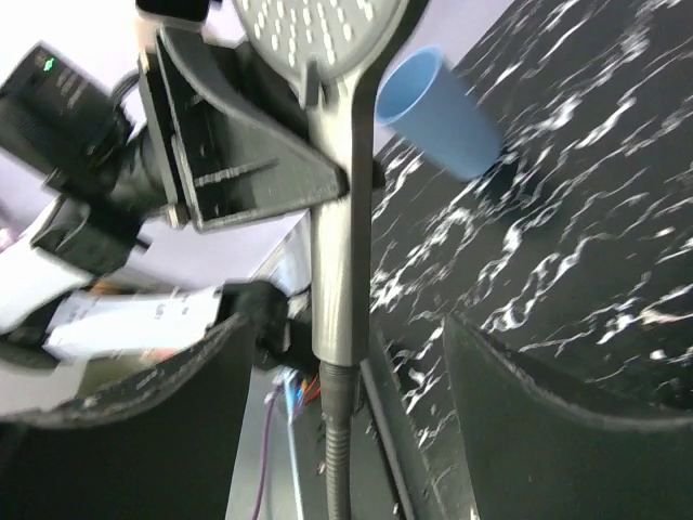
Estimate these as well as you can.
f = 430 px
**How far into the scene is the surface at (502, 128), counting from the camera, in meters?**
Its depth is about 0.475 m.

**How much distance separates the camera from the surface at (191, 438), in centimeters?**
It's 9.3 cm away.

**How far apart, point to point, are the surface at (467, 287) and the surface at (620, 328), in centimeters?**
It comes to 14.4 cm.

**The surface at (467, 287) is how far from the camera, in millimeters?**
415 mm.

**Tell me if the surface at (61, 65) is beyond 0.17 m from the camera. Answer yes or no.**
yes

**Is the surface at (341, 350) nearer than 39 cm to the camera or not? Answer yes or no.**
yes

